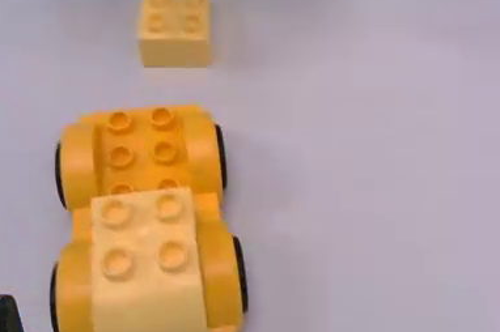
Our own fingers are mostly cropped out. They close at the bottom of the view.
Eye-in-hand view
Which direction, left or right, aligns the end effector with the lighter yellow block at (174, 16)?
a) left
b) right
a
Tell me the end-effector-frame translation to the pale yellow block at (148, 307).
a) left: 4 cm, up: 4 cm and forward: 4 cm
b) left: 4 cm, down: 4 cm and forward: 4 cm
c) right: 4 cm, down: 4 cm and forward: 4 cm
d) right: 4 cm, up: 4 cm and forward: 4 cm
b
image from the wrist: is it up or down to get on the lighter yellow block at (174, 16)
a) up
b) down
a
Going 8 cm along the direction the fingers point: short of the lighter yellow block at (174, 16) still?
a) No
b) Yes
b
